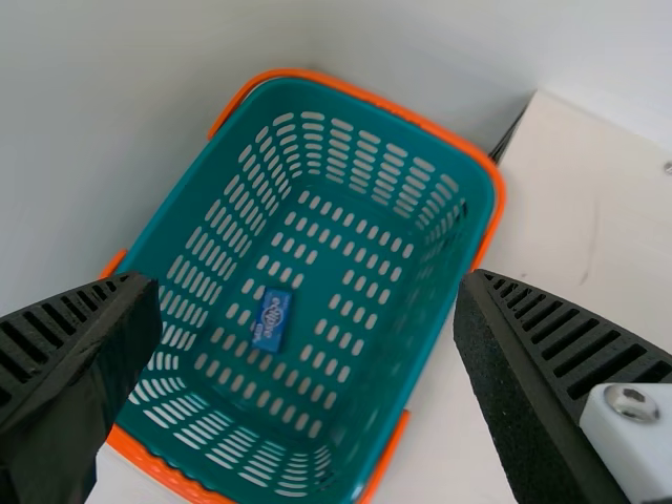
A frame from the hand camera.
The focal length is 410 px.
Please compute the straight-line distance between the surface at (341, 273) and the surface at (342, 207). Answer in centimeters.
9.6 cm
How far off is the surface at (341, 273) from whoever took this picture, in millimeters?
550 mm
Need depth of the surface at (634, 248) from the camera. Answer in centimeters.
42.3 cm
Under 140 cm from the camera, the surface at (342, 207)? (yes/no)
yes
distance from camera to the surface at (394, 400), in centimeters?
31.4 cm
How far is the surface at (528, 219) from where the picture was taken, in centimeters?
42.9 cm
